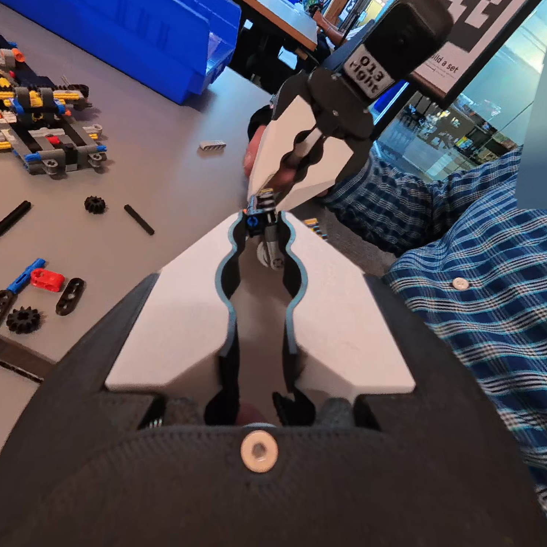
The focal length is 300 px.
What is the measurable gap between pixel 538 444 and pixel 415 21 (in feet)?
0.853

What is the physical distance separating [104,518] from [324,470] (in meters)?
0.033

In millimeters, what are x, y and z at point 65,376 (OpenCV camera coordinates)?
(-45, 22, 65)

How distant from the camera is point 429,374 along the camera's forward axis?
2.71 inches

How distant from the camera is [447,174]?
412.4 centimetres

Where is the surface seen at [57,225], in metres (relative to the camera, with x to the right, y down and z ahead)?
(-0.142, -0.033, 0.188)

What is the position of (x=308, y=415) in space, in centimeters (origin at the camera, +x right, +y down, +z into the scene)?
(2.2, 9.0, 20.5)

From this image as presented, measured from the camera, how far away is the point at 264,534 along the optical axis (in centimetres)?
4.5

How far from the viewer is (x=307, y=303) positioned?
8.5 cm

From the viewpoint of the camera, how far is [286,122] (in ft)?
0.685

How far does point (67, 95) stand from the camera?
0.738 ft

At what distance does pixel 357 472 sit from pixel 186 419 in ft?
0.101

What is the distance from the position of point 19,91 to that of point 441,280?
1.170 feet

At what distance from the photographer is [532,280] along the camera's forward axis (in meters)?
0.213

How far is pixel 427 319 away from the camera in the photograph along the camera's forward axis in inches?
9.51

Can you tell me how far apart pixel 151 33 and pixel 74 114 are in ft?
0.443

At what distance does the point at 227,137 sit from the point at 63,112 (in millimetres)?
201

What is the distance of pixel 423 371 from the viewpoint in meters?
0.070
